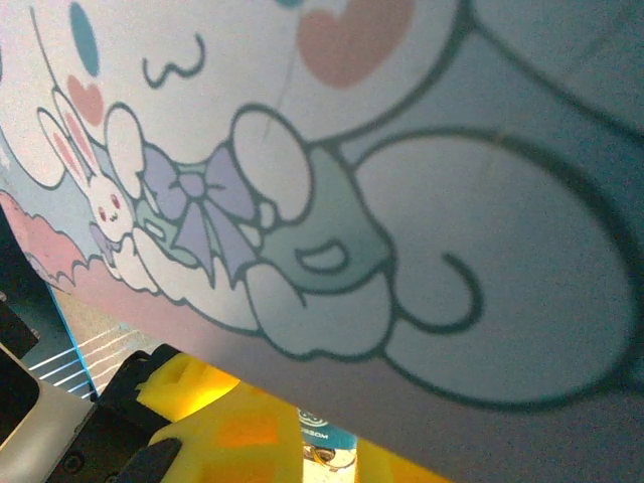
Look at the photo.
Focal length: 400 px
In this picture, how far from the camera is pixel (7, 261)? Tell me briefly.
About 51.7 cm.
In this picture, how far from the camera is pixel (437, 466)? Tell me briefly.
About 5.6 cm.
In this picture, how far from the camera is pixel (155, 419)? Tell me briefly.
About 14.1 cm.
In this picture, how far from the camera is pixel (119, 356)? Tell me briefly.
About 39.5 cm.
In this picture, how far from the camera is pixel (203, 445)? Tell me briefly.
About 6.1 cm.
